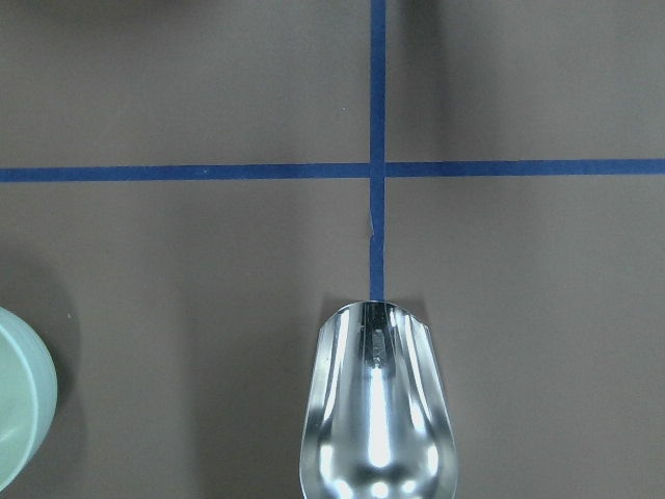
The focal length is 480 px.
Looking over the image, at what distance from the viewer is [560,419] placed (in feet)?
1.084

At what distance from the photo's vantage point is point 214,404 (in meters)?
0.344

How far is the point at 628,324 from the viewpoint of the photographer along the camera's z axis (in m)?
0.324

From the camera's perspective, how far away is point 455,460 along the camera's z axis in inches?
12.44

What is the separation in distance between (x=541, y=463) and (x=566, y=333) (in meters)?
0.093

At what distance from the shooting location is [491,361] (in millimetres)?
331

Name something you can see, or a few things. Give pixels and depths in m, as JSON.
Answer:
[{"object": "shiny metal scoop", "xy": [379, 417], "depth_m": 0.313}]

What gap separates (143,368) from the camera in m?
0.346

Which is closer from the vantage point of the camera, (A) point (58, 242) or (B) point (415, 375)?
(B) point (415, 375)

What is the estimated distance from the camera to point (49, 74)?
0.337 m

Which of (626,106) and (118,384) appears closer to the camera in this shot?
(626,106)

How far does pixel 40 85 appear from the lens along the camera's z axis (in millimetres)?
338

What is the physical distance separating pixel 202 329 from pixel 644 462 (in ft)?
1.052

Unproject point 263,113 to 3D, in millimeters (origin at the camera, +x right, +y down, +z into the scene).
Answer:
(-48, -92, 330)

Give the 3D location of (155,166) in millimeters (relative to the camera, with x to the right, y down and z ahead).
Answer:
(-125, -57, 337)

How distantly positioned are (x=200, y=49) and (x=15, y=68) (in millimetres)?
134

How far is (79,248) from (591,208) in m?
0.356

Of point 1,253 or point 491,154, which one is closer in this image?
point 491,154
